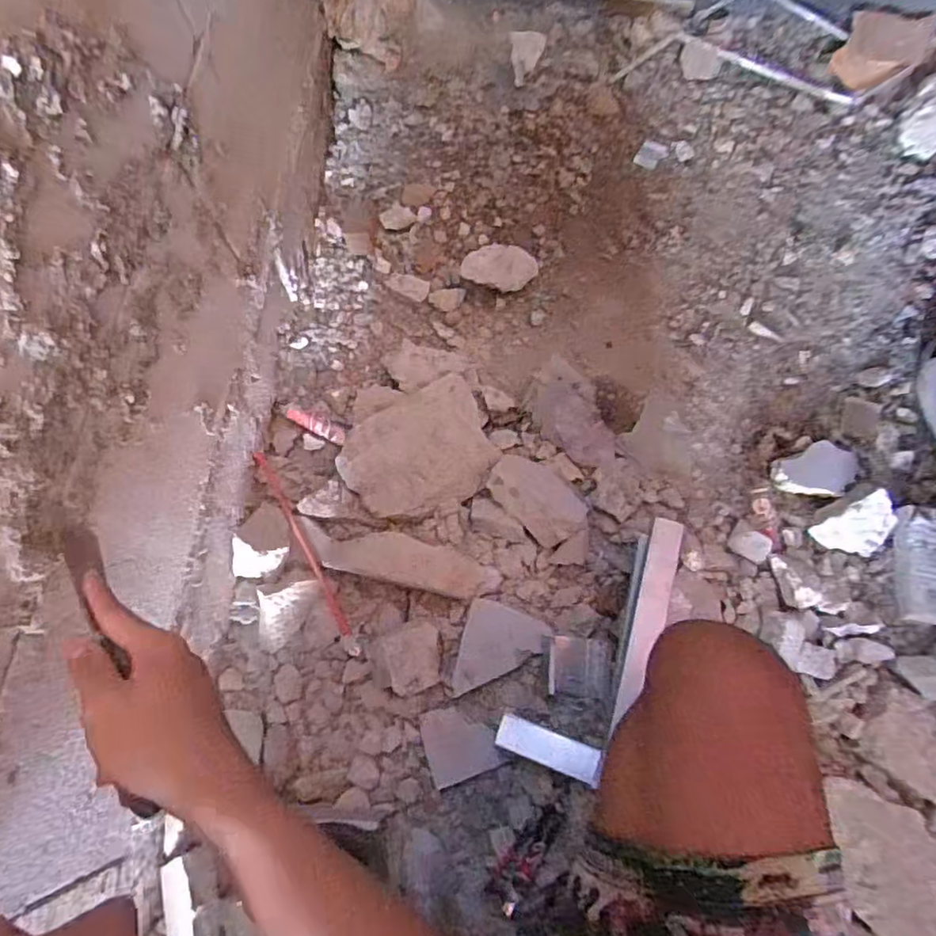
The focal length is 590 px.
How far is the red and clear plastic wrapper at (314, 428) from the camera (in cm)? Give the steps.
Endpoints: (284, 412), (345, 439)
Actual size ≈ 9.0 cm
Size in pixels = √((345 − 284)² + (439 − 412)²) = 67 px
Depth = focal length × actual size / size in pixels = 590 × 9.0 / 67 = 79.3 cm
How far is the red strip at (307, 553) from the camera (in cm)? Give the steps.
Endpoints: (257, 451), (348, 636)
Actual size ≈ 25.6 cm
Size in pixels = √((348 − 257)² + (636 − 451)²) = 206 px
Depth = focal length × actual size / size in pixels = 590 × 25.6 / 206 = 73.3 cm
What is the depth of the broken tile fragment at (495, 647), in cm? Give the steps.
Endpoints: (487, 598), (459, 697)
Actual size ≈ 12.0 cm
Size in pixels = √((487 − 459)² + (697 − 598)²) = 103 px
Depth = focal length × actual size / size in pixels = 590 × 12.0 / 103 = 68.7 cm
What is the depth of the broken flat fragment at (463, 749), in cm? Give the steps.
Endpoints: (437, 709), (467, 781)
Actual size ≈ 8.8 cm
Size in pixels = √((467 − 437)² + (781 − 709)²) = 78 px
Depth = focal length × actual size / size in pixels = 590 × 8.8 / 78 = 66.6 cm
